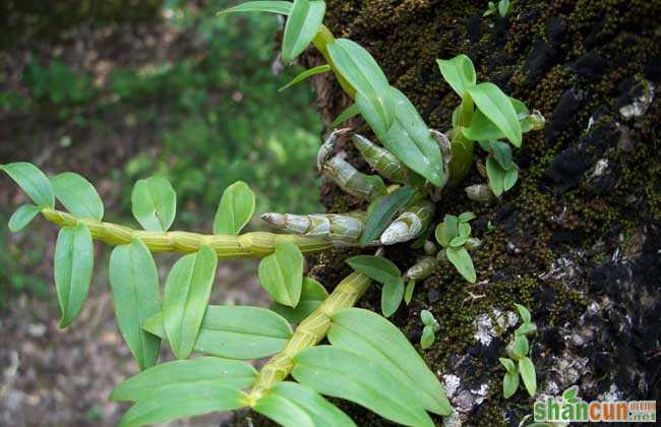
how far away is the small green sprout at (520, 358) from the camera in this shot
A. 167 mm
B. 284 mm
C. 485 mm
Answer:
C. 485 mm
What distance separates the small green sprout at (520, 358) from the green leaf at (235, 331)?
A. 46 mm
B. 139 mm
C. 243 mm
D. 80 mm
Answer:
B. 139 mm
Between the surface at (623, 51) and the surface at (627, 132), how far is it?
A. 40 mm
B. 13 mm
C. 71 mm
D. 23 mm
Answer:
A. 40 mm
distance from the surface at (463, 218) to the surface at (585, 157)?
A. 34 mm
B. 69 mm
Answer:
B. 69 mm
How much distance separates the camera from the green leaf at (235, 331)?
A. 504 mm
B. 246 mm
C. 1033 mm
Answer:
A. 504 mm
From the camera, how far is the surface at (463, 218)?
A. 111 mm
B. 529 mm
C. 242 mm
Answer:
B. 529 mm
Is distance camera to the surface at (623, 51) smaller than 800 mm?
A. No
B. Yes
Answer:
B. Yes
